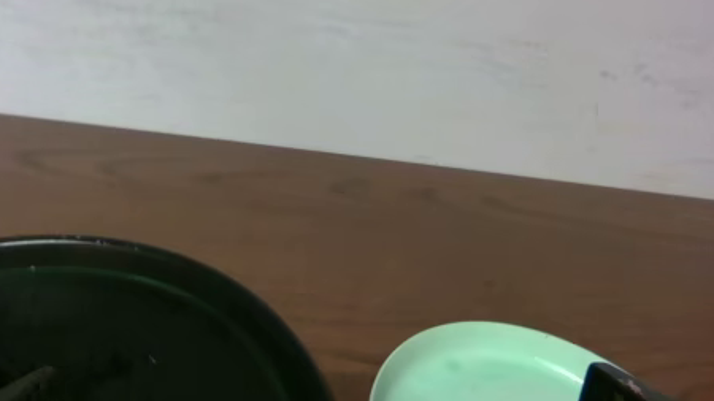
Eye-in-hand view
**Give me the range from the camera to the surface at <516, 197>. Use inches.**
22.9 in

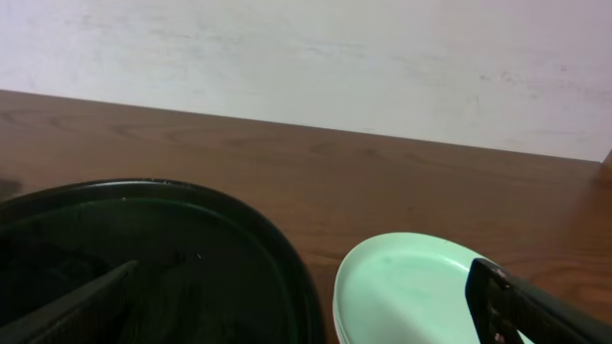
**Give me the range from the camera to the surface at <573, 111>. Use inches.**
22.4 in

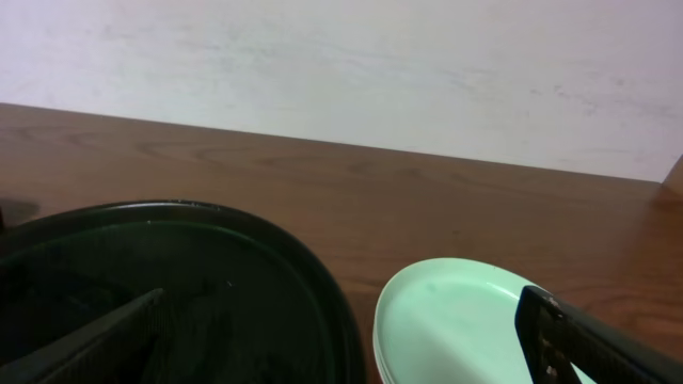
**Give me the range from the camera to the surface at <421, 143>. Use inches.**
23.7 in

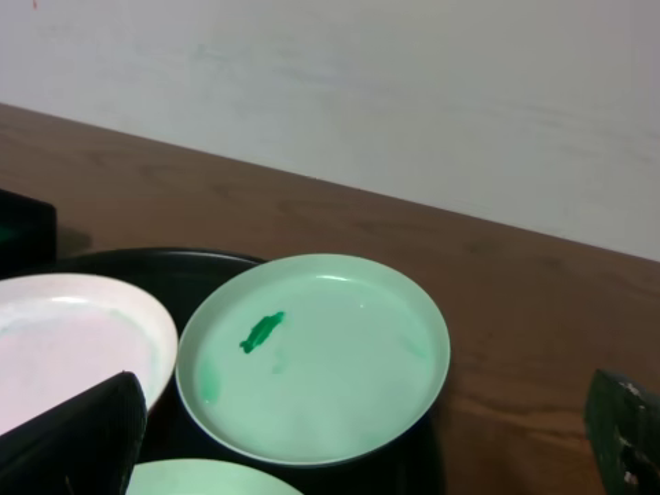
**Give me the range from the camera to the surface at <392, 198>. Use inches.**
23.9 in

